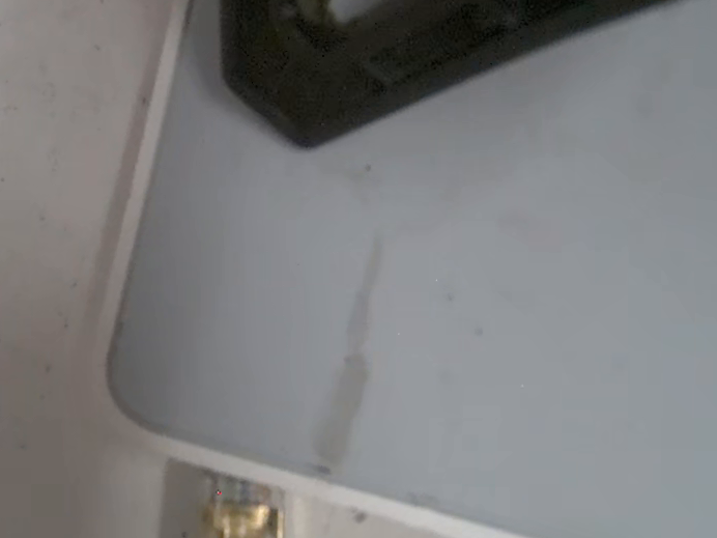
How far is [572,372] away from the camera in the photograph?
0.099 m

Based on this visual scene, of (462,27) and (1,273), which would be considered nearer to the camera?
(462,27)

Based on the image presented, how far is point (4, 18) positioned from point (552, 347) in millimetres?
116

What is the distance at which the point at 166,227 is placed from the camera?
4.53 inches

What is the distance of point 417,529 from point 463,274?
34mm

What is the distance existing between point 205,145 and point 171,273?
0.021 m

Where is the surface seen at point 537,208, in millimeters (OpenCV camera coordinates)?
(24, -7, 105)

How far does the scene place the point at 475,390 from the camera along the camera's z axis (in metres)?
0.101

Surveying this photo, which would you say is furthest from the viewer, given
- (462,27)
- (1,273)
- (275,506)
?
(1,273)

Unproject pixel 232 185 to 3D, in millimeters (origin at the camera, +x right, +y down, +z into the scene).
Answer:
(-21, -13, 114)

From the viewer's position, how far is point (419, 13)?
7.0 cm

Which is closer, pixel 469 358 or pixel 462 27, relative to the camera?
pixel 462 27

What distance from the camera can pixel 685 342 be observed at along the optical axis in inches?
3.85

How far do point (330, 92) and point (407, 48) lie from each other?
11 millimetres

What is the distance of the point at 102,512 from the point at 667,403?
3.26 inches

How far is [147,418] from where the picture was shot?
108mm

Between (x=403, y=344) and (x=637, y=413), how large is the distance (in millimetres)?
31

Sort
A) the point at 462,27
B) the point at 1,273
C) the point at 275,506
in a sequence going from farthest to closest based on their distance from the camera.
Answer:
the point at 1,273, the point at 275,506, the point at 462,27

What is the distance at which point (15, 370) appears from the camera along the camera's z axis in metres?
0.114

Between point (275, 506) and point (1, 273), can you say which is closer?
point (275, 506)

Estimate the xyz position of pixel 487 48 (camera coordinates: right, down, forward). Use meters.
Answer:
(0.011, -0.019, 0.069)

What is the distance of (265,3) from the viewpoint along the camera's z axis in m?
0.077

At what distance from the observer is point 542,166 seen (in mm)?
106
